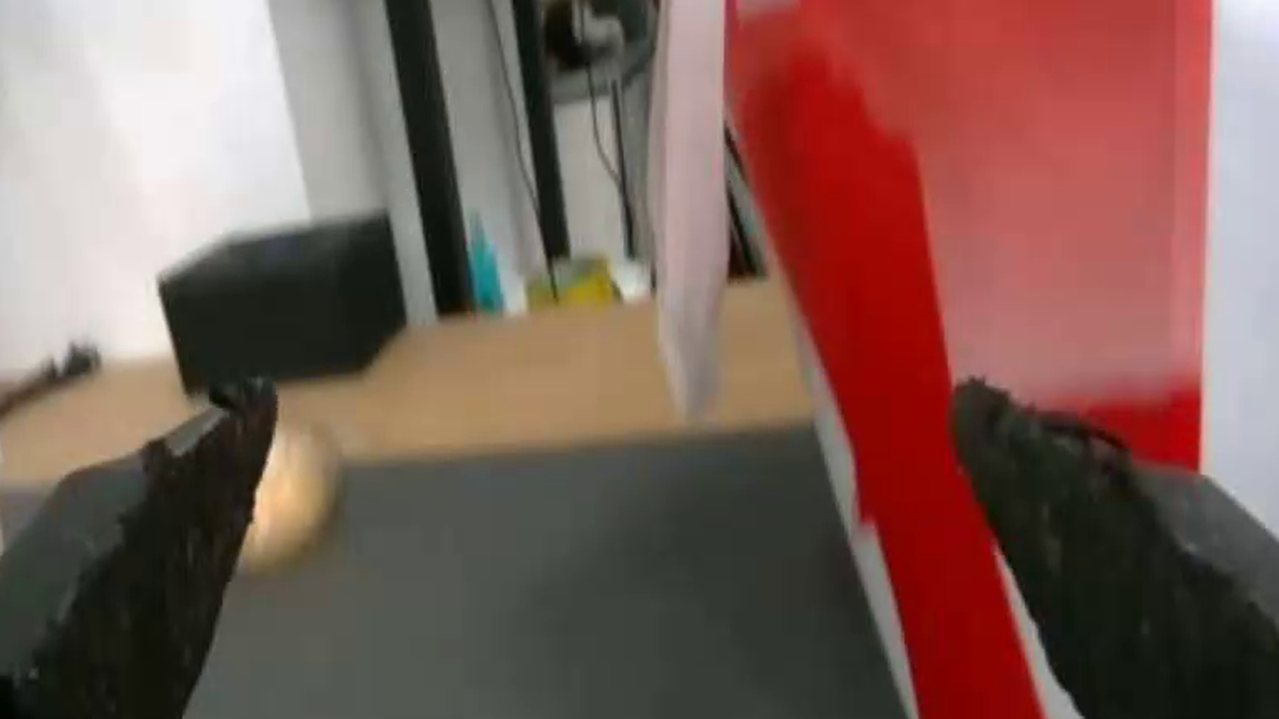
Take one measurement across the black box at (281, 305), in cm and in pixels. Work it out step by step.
True span ≈ 22.7 cm
Edge pixels: (168, 323), (399, 288)
Span in pixels = √((399 − 168)² + (323 − 288)²) = 234 px
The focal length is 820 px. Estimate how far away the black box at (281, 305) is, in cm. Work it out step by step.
Depth = focal length × true span / span in pixels = 820 × 22.7 / 234 = 79.5 cm
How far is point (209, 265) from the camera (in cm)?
81.2
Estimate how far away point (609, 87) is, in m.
1.94
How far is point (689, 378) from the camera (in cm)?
25.6
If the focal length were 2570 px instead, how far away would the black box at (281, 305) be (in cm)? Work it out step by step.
Depth = focal length × true span / span in pixels = 2570 × 22.7 / 234 = 249.3 cm
